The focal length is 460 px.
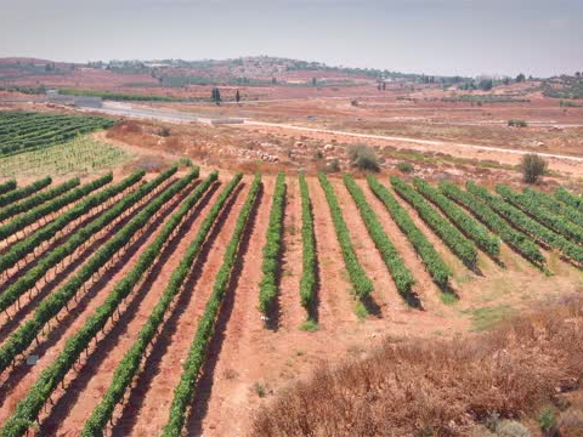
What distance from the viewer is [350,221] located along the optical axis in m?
46.5

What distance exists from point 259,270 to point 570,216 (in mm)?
32347

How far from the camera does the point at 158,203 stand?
45798 mm

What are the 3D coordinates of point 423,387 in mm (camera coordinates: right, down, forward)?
(5484, 7059, 19218)

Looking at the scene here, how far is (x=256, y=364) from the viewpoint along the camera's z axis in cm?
2492

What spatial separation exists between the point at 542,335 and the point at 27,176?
193 ft

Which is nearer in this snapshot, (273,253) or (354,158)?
(273,253)

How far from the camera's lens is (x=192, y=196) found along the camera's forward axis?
48.2 m

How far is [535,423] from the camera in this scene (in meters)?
18.8

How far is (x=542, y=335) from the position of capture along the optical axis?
23.4 metres

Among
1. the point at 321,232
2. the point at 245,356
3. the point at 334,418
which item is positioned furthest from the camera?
the point at 321,232

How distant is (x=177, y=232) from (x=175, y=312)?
543 inches

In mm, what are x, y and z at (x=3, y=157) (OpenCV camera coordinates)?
(-43473, -9239, 68956)

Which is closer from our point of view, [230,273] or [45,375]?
[45,375]

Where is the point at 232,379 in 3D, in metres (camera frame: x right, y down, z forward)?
(-3.05, 8.32, 23.76)

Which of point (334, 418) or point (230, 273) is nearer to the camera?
point (334, 418)

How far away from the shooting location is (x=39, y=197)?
4685 centimetres

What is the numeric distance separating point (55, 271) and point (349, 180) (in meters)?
35.3

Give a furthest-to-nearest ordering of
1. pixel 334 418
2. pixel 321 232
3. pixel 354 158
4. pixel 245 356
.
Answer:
pixel 354 158, pixel 321 232, pixel 245 356, pixel 334 418

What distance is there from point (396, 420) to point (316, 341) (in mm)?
9319

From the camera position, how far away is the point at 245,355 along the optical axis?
25.8 m

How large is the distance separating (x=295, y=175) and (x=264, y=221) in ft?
60.8

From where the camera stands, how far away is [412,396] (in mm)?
19010
